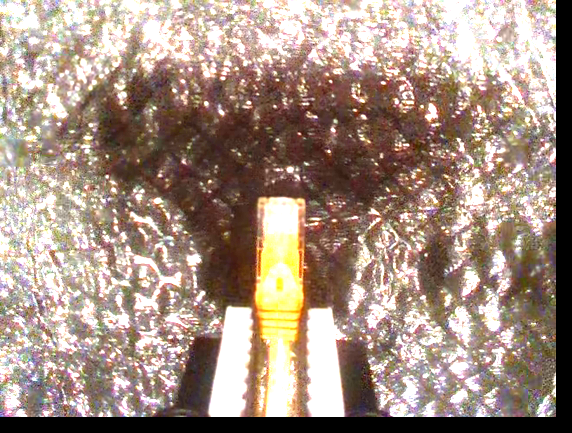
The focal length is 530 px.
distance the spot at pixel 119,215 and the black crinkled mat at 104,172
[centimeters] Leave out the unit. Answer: 1.2
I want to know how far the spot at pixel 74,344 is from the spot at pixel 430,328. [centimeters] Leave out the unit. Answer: 10.1
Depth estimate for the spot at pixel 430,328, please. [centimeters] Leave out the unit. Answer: 15.6
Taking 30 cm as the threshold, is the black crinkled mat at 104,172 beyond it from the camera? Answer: No.
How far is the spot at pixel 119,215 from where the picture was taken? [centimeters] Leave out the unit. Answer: 13.5
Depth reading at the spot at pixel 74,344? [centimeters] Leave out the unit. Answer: 14.8
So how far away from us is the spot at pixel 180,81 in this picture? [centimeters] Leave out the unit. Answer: 12.4
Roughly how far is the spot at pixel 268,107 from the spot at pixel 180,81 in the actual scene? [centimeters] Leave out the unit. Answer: 2.1
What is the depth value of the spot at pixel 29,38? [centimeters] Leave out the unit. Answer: 11.7
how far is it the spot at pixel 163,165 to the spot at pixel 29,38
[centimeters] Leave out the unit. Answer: 4.0
